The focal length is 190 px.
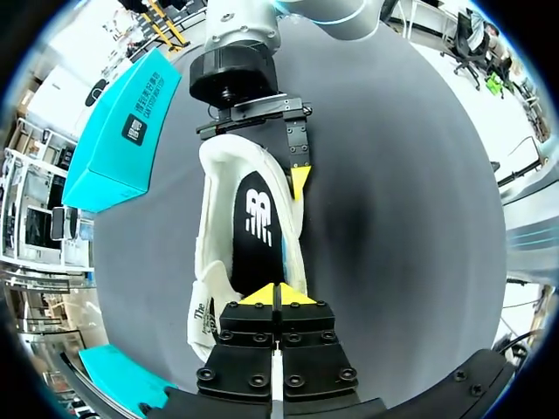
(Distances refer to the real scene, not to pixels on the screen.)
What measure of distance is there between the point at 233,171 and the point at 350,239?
14.9cm

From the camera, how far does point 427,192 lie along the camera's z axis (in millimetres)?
184

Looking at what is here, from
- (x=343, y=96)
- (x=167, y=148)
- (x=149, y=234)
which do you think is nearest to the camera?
(x=343, y=96)

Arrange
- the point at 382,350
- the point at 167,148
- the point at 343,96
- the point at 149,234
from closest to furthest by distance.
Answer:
the point at 382,350, the point at 343,96, the point at 149,234, the point at 167,148

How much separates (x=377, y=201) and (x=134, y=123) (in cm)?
42.8

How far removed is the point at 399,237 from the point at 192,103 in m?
0.437

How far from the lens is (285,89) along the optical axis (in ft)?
0.858

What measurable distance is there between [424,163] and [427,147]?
0.031 metres

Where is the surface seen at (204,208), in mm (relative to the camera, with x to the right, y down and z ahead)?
(-66, -5, 158)

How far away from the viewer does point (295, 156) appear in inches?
7.01

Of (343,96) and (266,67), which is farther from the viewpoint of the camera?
(343,96)

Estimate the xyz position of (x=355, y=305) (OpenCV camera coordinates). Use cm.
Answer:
(9.1, 10.7, 18.2)

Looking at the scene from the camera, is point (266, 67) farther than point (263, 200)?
No

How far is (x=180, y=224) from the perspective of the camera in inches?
9.99

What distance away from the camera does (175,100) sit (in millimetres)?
333

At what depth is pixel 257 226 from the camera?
190mm

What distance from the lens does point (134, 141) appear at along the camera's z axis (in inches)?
9.72

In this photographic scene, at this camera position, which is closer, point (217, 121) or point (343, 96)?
point (217, 121)

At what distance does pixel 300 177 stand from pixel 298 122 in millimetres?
58

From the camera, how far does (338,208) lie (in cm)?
20.8

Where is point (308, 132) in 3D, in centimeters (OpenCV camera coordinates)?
(4.3, -11.3, 23.6)

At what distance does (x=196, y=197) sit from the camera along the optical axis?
25.5cm

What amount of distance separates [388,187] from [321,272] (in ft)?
0.435
